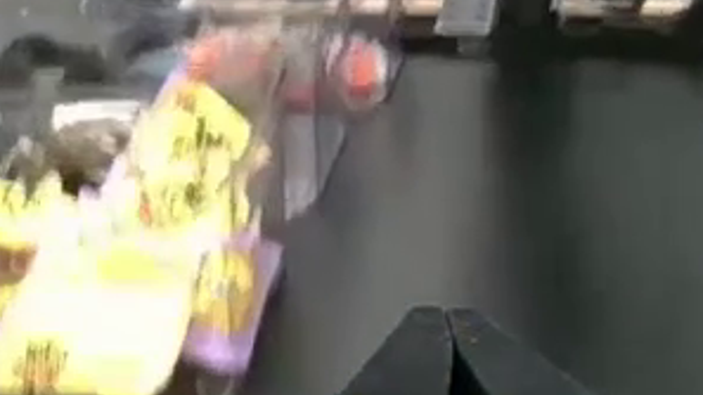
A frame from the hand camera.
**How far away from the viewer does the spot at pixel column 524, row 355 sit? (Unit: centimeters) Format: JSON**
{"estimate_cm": 8.6}

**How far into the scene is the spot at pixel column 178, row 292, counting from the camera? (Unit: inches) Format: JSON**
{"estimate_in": 12.9}

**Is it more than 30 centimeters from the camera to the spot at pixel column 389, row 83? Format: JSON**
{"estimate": true}

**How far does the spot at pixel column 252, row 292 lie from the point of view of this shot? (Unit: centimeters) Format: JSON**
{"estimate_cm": 36.2}

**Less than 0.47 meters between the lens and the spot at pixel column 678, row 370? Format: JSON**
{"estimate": true}

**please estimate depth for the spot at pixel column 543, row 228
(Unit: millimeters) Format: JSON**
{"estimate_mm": 435}

